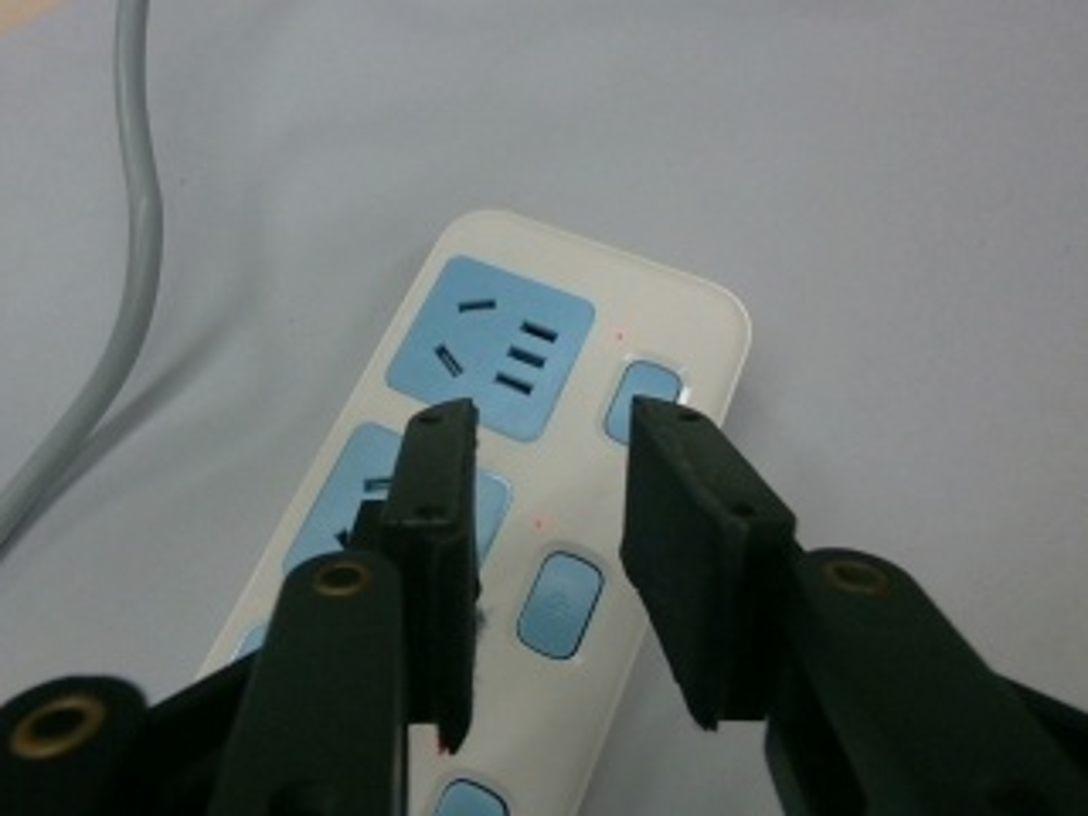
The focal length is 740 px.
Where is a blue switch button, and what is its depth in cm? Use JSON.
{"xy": [559, 603], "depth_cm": 13.2}
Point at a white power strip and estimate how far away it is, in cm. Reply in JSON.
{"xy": [545, 328], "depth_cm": 15.2}
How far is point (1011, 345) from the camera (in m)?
0.17
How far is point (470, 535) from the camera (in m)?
0.08
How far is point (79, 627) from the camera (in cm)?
16.4
